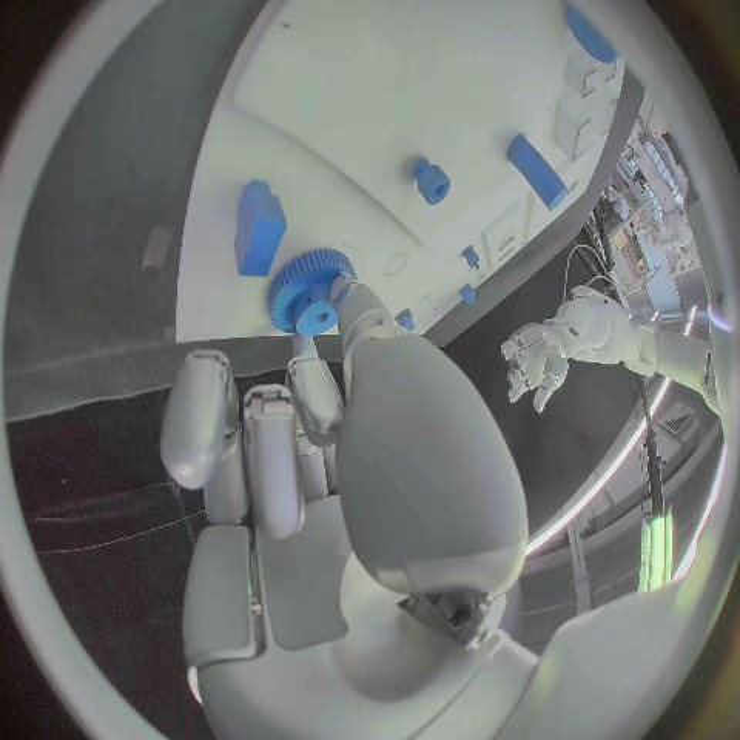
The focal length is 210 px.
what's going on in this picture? a grey robot hand is touching or holding a blue gear over a white surface scattered with other blue parts, with another robot hand off to the side.
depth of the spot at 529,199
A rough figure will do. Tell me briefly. The camera is 0.15 m from the spot at 529,199.
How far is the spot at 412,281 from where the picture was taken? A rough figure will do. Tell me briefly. It's about 0.20 m away.
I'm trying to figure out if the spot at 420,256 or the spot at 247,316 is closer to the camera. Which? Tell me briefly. Should be the spot at 247,316.
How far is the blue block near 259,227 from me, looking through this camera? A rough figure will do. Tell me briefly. The depth is 0.05 m.
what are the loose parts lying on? they're on a white board or tray with a few raised and recessed shapes.
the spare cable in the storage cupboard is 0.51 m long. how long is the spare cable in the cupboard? the spare cable is 0.51 m long.
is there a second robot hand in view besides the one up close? yes, there's another robot hand over on the right.
